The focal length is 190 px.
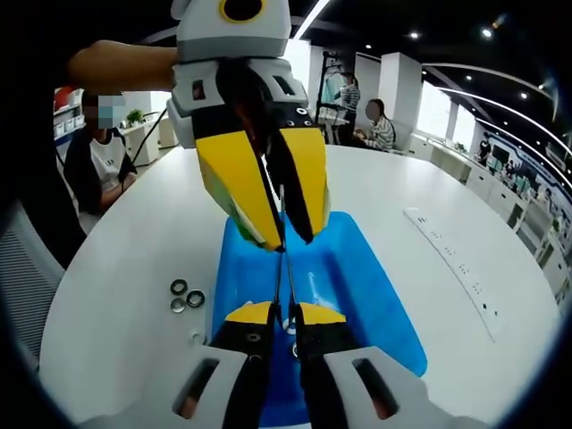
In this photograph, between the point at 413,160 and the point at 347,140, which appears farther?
the point at 347,140

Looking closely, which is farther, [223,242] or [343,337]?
[223,242]

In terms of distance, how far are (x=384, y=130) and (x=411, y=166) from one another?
5.067 feet

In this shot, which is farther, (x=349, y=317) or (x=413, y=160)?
(x=413, y=160)

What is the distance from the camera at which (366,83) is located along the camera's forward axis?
3.15 metres

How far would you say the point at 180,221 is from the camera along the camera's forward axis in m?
0.24

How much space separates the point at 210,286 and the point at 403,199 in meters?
0.39

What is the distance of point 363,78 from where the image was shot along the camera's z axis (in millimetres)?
3083

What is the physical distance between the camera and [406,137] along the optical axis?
1897 millimetres

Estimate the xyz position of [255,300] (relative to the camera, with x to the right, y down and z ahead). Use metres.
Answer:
(-0.028, 0.073, 0.156)

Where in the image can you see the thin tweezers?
(280, 259)

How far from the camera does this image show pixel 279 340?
0.13 metres

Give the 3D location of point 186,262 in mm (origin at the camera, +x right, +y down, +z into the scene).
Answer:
(-111, 48, 185)

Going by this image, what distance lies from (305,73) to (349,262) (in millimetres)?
4455

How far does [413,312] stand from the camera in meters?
0.15

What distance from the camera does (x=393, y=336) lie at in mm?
97

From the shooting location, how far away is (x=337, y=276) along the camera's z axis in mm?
182

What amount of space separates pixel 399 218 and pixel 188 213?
0.35 m
